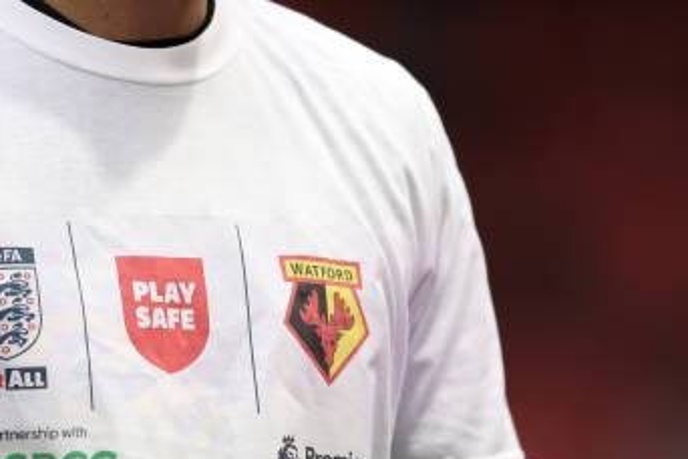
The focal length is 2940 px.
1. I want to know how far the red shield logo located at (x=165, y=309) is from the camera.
Approximately 189.3 cm
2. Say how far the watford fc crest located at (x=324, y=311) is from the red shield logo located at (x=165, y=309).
Approximately 12.4 cm
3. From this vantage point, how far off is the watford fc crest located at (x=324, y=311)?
Approximately 195.7 cm
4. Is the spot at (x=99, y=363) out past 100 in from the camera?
No
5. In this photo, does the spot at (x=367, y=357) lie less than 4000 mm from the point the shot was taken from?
Yes
